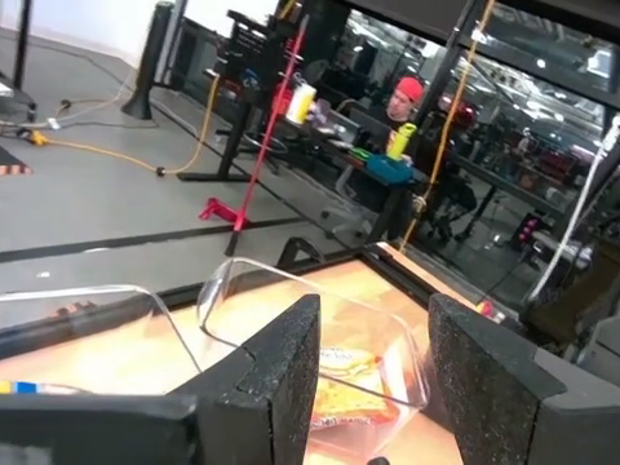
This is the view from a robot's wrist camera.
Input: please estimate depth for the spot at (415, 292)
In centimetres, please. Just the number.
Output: 82.9
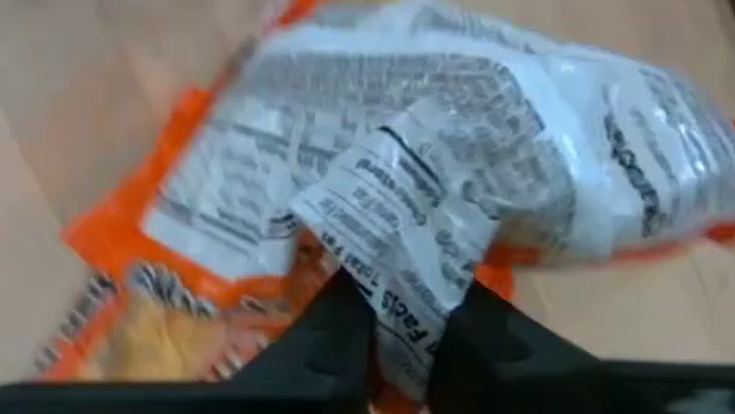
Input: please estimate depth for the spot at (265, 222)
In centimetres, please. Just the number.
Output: 11.1
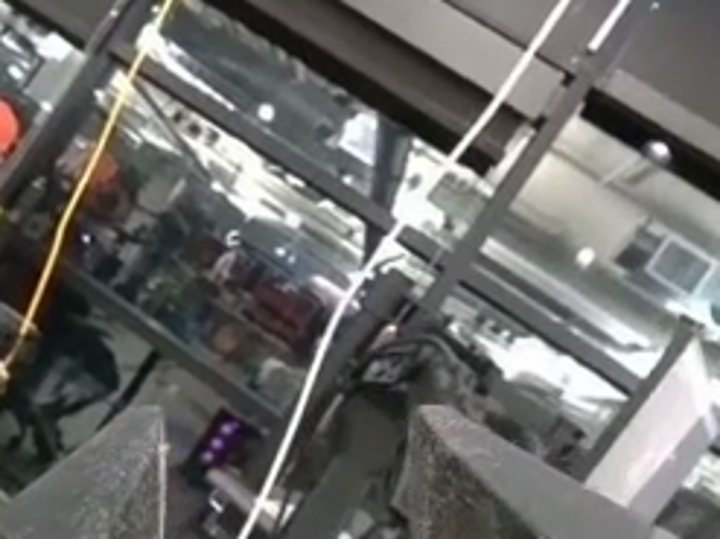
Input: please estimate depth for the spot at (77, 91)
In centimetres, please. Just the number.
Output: 338.1
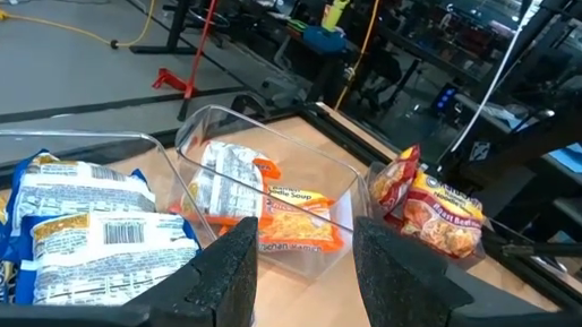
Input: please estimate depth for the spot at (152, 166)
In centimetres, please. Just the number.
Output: 39.5
